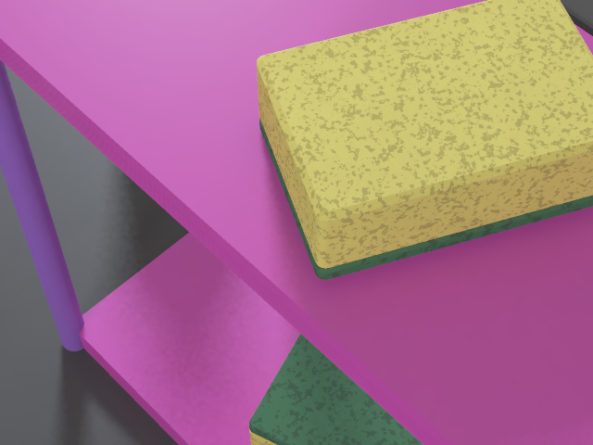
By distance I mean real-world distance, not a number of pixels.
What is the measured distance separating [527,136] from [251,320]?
0.304 meters

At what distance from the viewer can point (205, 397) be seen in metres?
0.625

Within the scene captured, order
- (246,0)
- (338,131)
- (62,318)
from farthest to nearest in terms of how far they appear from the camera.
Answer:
(62,318) → (246,0) → (338,131)

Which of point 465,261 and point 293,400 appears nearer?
point 465,261

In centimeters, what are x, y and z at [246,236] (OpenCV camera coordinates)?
(-1.6, 0.5, 39.4)

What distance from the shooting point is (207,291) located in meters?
0.660

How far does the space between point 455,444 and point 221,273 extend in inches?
12.79

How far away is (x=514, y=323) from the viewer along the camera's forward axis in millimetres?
376

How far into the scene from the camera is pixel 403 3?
17.72 inches

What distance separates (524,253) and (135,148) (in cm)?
13.3

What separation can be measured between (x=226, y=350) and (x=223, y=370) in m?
0.011

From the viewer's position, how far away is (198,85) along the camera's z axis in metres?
0.429

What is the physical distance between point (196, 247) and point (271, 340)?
0.235 feet

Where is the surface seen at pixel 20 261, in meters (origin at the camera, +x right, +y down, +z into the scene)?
(-0.154, 0.022, 0.690)

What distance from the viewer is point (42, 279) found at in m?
0.599

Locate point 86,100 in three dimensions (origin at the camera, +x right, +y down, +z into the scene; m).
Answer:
(-0.072, -0.042, 0.426)

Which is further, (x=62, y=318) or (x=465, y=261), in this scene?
(x=62, y=318)

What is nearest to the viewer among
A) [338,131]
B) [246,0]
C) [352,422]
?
[338,131]

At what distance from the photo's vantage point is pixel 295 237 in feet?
1.292

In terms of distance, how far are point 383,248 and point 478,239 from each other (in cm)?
3.5

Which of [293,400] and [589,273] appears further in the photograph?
[293,400]

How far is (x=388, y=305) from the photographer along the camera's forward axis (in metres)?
0.380

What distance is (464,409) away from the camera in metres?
0.360
